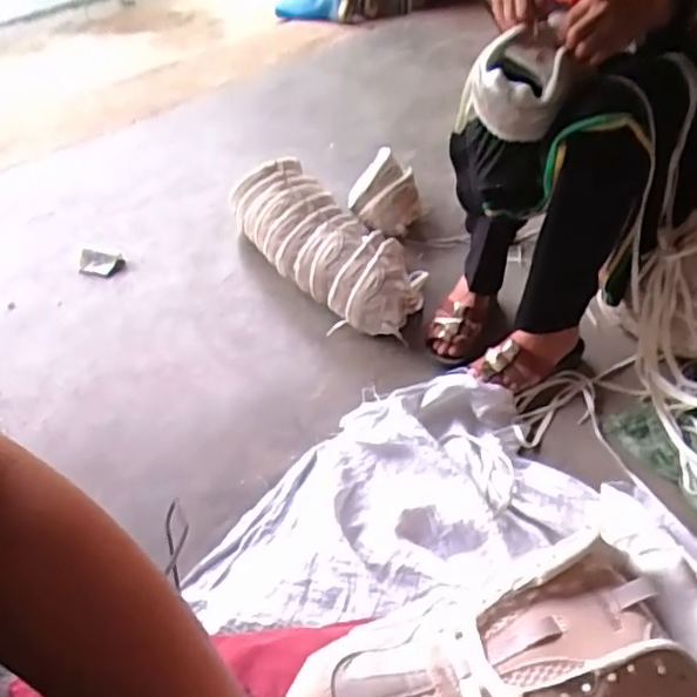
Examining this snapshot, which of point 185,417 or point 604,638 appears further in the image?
point 185,417

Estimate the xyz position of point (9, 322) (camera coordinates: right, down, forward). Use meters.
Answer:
(-0.595, -0.046, 1.192)

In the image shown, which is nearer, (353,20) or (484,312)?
(484,312)

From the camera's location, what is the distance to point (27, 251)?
4.327 ft

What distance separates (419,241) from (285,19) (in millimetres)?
549

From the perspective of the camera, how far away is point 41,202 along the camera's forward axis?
4.513 ft

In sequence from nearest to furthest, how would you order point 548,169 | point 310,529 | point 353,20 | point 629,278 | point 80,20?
point 548,169
point 310,529
point 629,278
point 353,20
point 80,20

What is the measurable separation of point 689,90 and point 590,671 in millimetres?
726

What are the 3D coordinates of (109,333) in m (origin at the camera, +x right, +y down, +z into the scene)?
(-0.410, -0.025, 1.166)

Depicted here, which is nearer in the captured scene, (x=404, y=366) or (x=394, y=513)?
(x=394, y=513)

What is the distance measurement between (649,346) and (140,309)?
2.752 ft

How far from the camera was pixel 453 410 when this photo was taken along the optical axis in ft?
3.418

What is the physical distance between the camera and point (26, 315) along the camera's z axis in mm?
1201

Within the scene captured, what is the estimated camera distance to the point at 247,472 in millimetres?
1026

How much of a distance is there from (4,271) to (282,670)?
1.155 m

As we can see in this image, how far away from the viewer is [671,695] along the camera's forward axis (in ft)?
1.079

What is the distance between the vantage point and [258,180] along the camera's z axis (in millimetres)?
1204

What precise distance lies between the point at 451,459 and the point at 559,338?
0.883 ft

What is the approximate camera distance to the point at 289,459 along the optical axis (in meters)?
1.021

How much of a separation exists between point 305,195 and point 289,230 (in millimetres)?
84

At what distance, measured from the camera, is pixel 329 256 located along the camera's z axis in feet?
3.705

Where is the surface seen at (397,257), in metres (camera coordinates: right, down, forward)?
(0.085, -0.159, 1.188)

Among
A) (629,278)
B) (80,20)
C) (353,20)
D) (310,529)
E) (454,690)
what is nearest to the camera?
(454,690)
